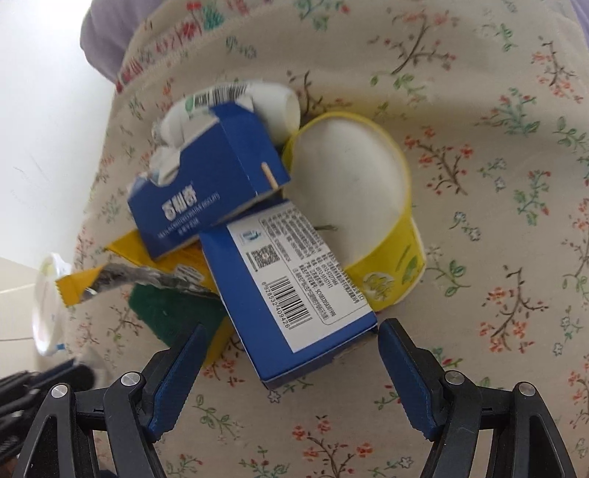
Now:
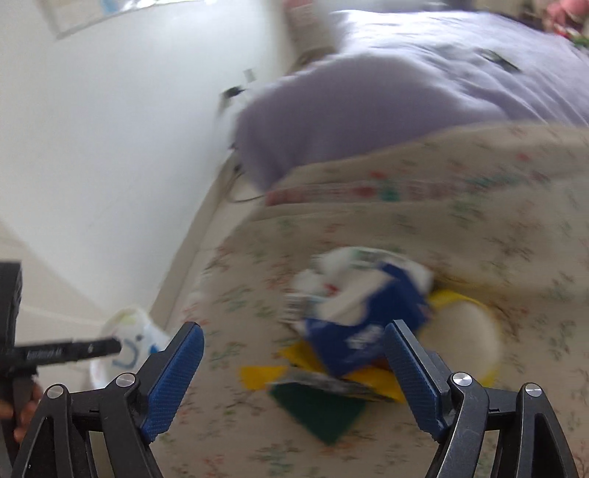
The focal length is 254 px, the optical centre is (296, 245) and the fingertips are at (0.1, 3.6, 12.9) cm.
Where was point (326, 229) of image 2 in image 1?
[164, 90]
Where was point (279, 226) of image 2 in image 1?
[132, 109]
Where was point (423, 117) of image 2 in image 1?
out of view
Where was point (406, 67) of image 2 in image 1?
out of view
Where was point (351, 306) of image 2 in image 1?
[176, 166]
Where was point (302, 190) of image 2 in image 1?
[137, 59]
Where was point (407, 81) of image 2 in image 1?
out of view
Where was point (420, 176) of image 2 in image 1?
out of view
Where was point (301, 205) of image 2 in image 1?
[140, 76]
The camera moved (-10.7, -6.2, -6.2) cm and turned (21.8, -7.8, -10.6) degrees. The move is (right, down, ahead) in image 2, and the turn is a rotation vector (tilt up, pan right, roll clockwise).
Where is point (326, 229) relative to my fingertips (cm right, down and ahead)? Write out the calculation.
Match in image 1: (164, 90)
Lens distortion: too large to triangulate
Depth by eye ~ 30.8 cm
Right of the camera = (x - centre x) * depth / focal length = (326 - 296) * 30.8 / 254 = 3.6 cm
Down from the camera = (y - centre y) * depth / focal length = (229 - 245) * 30.8 / 254 = -1.9 cm
Offset = (right, down, depth) - fingertips = (3.6, -1.9, 30.8) - (0.1, 3.6, 12.9) = (3.5, -5.5, 17.9) cm
Would closing now pinch that exact spot? no
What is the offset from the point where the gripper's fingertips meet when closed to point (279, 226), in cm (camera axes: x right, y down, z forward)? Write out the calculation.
Match in image 1: (132, 109)
Lens distortion: too large to triangulate
Depth by eye ~ 35.9 cm
Right of the camera = (x - centre x) * depth / focal length = (279 - 296) * 35.9 / 254 = -2.4 cm
Down from the camera = (y - centre y) * depth / focal length = (226 - 245) * 35.9 / 254 = -2.7 cm
Offset = (right, down, depth) - fingertips = (-2.4, -2.7, 35.9) - (0.1, 3.6, 12.9) = (-2.5, -6.3, 23.0) cm
Would closing now pinch that exact spot? no
